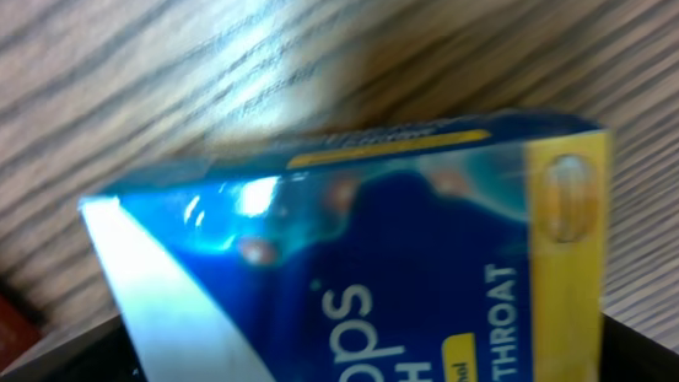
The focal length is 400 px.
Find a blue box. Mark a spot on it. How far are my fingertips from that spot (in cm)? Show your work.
Where the fingertips would meet: at (356, 322), depth ~ 9.5 cm
Blue box: at (365, 264), depth ~ 6.2 cm
Ahead = object depth - fingertip depth = 6.2 - 9.5 = -3.3 cm
Right of the fingertips ~ 0.1 cm
Down from the fingertips ~ -2.1 cm
Straight-line distance = sqrt(ahead**2 + right**2 + down**2) = sqrt((-3.3)**2 + 0.1**2 + (-2.1)**2) = 3.9 cm
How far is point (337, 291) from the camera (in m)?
0.063
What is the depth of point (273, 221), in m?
0.061
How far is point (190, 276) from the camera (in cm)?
6.3
